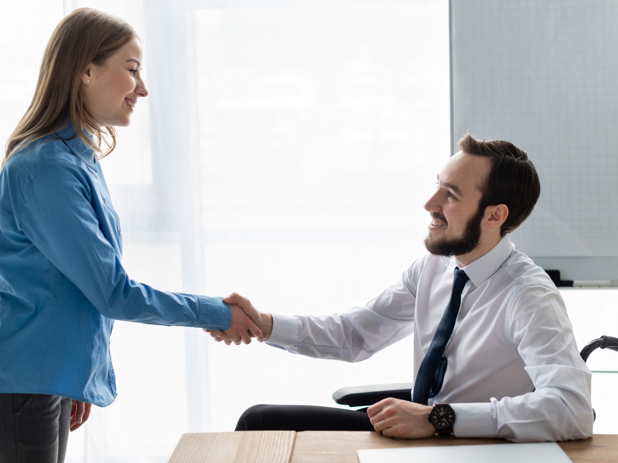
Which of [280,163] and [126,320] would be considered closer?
[126,320]

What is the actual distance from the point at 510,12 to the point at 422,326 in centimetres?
129

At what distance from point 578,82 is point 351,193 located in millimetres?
975

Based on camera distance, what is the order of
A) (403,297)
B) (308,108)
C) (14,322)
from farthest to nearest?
(308,108)
(403,297)
(14,322)

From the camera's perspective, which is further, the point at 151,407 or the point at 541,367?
the point at 151,407

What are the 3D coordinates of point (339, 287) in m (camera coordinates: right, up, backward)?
(0.13, -0.25, -2.39)

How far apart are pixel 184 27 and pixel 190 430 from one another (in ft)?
5.87

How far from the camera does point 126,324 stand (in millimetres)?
2402

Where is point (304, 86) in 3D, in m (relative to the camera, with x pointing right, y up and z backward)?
(-0.02, 0.62, -2.32)

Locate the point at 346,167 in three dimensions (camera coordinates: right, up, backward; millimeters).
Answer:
(161, 274, -2338)

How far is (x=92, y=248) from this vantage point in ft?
3.96

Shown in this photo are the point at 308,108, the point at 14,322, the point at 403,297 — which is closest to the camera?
the point at 14,322

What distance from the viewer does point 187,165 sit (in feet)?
7.70

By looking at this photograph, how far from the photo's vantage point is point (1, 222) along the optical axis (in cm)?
123

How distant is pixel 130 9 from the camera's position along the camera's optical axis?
89.9 inches

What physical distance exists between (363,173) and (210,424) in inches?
52.5

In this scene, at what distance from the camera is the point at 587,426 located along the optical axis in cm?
112

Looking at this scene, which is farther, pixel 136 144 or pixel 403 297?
pixel 136 144

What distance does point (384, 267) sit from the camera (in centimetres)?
238

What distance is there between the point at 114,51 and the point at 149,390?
5.28 ft

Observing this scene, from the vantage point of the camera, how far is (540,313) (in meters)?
1.29

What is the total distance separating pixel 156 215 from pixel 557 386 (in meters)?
1.76

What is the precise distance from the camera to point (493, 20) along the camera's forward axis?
2.08 metres
